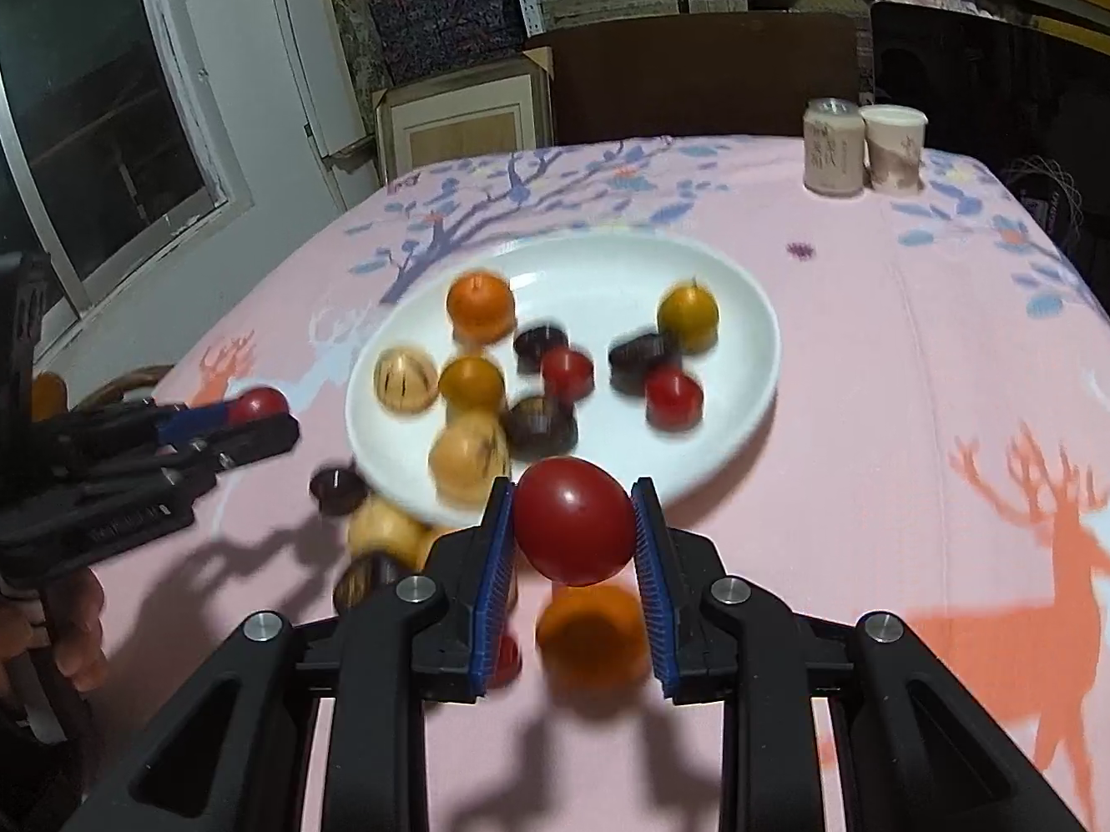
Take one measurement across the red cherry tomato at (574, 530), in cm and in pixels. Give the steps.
True span ≈ 2.9 cm
Edges: (574, 457), (574, 585)
Apparent span = 585 - 457 = 128 px
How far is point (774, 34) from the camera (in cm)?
102.7
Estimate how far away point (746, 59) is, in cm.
109.2
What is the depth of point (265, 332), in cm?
44.2
